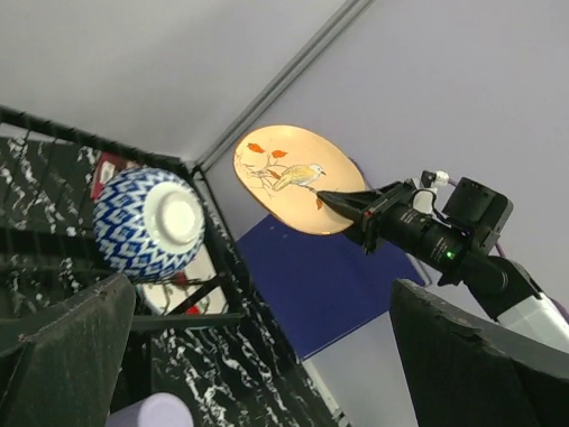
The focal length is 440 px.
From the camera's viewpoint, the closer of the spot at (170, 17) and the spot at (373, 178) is the spot at (170, 17).
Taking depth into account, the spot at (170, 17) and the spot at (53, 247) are 38.0 cm apart.
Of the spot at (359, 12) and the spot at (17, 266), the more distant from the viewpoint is the spot at (359, 12).
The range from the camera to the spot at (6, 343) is 8.2 cm.
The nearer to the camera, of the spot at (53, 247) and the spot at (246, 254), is the spot at (53, 247).
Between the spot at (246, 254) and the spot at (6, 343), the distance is 84.9 cm.
